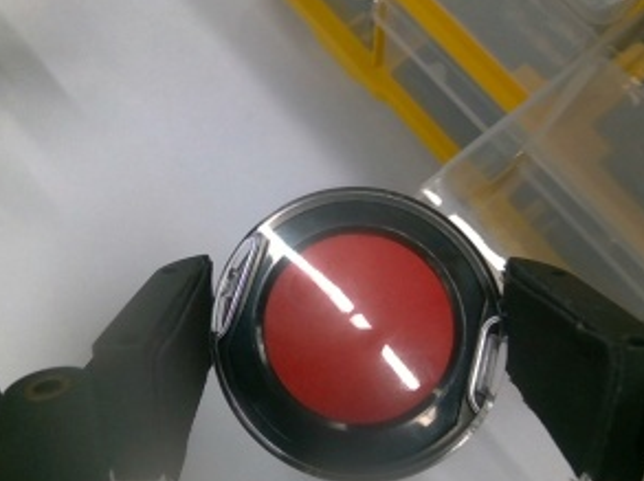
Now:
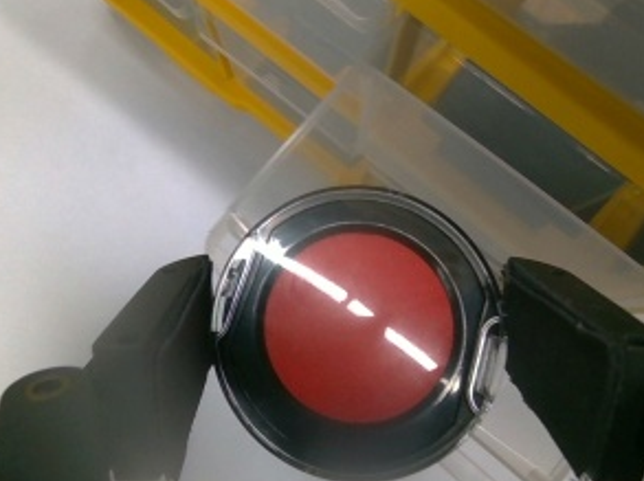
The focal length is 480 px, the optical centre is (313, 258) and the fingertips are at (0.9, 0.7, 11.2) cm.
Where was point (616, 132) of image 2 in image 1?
out of view
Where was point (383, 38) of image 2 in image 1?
[607, 30]
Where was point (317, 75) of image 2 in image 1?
[495, 68]
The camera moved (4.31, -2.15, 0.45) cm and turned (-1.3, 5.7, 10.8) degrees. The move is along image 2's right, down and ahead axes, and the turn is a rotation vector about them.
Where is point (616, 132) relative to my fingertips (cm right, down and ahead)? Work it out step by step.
Match in image 1: out of view, so can't triangulate
Estimated depth ≈ 12.5 cm
Right of the camera = (x - centre x) · depth / focal length = (616 - 313) · 12.5 / 480 = 7.9 cm
Down from the camera = (y - centre y) · depth / focal length = (132 - 258) · 12.5 / 480 = -3.3 cm
Offset = (right, down, depth) - fingertips = (7.9, -3.3, 12.5) - (0.9, 0.7, 11.2) = (7.0, -4.0, 1.3) cm
Between the fingers? no
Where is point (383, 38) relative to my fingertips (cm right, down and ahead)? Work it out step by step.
Match in image 1: (607, 30)
Lens distortion: small
Corrected for the turn = (607, 30) rotated by (1.3, -5.7, -10.8) degrees = (502, -17)
Parallax in x = 502 - 383 = 119 px
Pixels from centre = 502 - 313 = 189 px
Depth = (focal length · move right - pixels from centre · move ahead) / parallax = (480 · 4.31 - 189 · 0.45) / 119 = (2068.8 - 85.05) / 119 = 1983.75 / 119 = 16.7 cm
Right of the camera = (x - centre x) · depth / focal length = (383 - 313) · 16.7 / 480 = 2.4 cm
Down from the camera = (y - centre y) · depth / focal length = (38 - 258) · 16.7 / 480 = -7.7 cm
Offset = (right, down, depth) - fingertips = (2.4, -7.7, 16.7) - (0.9, 0.7, 11.2) = (1.5, -8.4, 5.5) cm
Between the fingers? no
